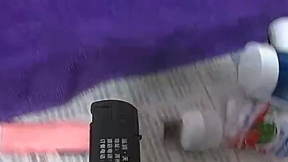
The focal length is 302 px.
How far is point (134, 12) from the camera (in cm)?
22.6
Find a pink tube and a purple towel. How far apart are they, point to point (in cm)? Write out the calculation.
Pink tube: at (40, 138), depth ≈ 16.0 cm
Purple towel: at (94, 12), depth ≈ 22.1 cm
Difference across the image ≈ 9.0 cm
Depth difference = 22.1 - 16.0 = 6.1 cm
Straight-line distance = sqrt(difference across the image^2 + depth difference^2) = sqrt(9.0^2 + 6.1^2) = 10.9 cm
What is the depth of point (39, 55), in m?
0.156
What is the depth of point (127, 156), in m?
0.118
